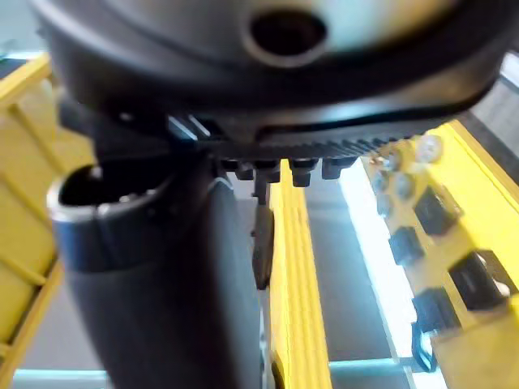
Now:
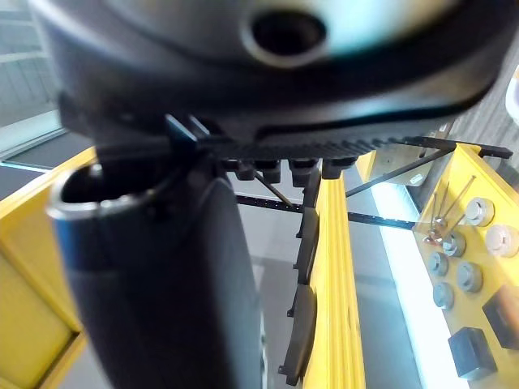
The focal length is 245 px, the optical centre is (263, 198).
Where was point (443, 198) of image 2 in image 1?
hidden
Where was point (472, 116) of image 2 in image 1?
hidden
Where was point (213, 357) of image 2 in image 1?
on the gripper
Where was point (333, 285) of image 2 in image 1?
[285, 192]
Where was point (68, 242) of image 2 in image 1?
on the gripper
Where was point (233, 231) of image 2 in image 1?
on the gripper
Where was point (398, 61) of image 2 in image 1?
on the gripper
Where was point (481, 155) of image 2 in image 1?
hidden
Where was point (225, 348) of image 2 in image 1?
on the gripper
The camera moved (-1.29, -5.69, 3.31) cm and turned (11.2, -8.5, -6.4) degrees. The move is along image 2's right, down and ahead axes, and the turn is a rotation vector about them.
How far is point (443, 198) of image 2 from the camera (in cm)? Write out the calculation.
Match in image 1: hidden, so can't triangulate
Depth: about 89.0 cm
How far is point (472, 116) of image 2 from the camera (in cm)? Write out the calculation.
Match in image 1: hidden, so can't triangulate
Depth: about 112.0 cm
